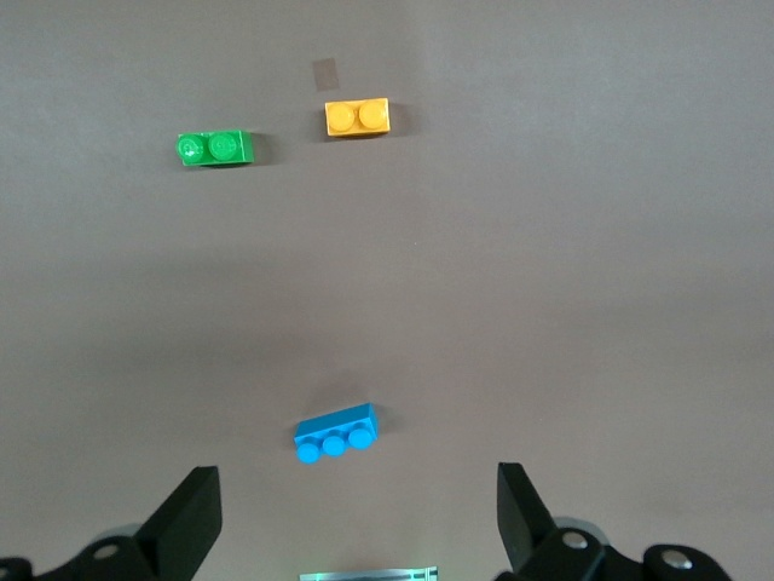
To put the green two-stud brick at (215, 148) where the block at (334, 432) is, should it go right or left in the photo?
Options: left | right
right
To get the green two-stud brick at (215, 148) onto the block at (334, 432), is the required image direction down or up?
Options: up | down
down
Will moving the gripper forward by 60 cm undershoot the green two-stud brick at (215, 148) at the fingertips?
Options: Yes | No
No
